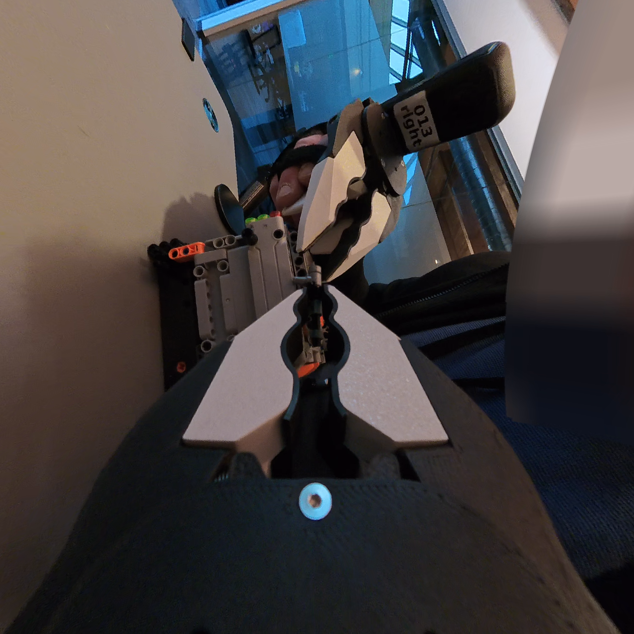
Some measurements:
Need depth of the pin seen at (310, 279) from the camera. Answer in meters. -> Estimated at 0.15 meters.
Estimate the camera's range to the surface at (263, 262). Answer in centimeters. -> It's about 16 centimeters away.
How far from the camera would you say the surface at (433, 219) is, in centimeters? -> The depth is 196 centimeters.
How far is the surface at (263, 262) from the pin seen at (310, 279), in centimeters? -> Around 3 centimeters, point to point.
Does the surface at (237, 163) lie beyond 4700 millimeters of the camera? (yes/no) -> no
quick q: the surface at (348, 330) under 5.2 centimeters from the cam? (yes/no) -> no
